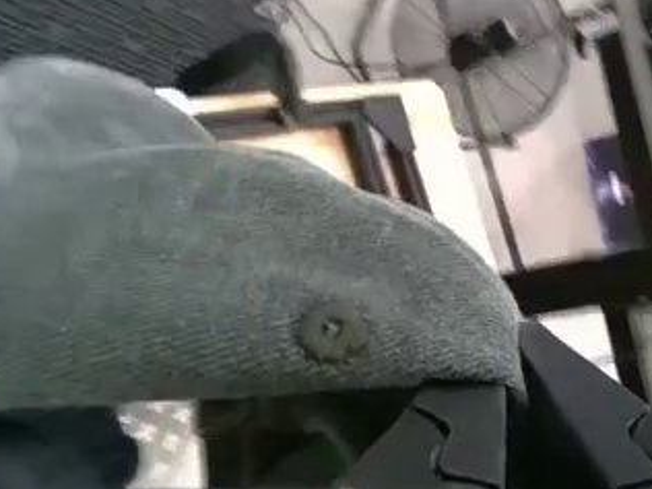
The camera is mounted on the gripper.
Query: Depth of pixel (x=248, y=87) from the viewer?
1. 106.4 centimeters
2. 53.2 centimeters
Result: 2.
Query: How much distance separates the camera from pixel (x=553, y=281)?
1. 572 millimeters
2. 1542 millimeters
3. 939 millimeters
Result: 3.
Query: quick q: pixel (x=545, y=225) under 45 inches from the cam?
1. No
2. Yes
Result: 1.
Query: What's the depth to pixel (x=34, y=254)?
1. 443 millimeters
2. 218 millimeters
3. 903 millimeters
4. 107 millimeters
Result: 4.
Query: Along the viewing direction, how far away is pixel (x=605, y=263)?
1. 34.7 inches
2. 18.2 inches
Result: 1.
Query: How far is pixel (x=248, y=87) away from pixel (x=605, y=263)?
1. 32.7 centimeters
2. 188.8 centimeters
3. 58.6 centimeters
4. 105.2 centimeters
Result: 3.
